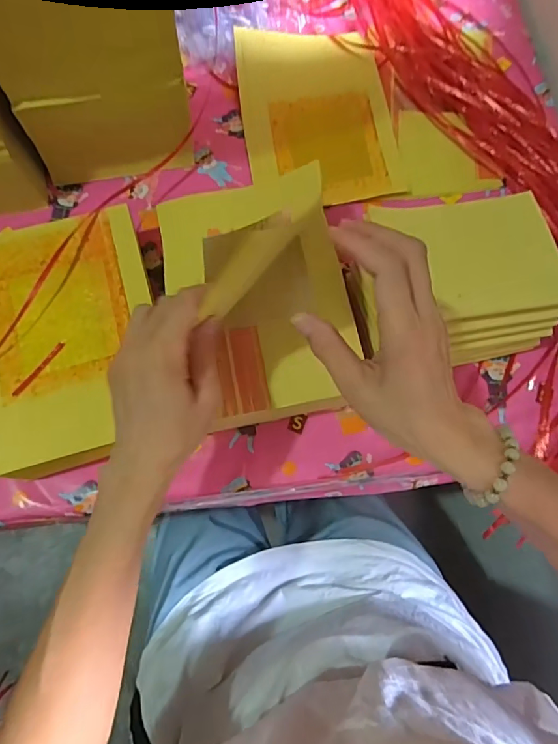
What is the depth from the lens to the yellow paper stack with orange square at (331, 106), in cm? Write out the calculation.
Edges: (324, 37), (324, 205)
Physical size across the line of sight ~ 20.1 cm
Size in the image = 205 - 37 = 168 px
Focal length ~ 470 px
Depth = focal length * physical size / size in the image = 470 * 20.1 / 168 = 56.2 cm
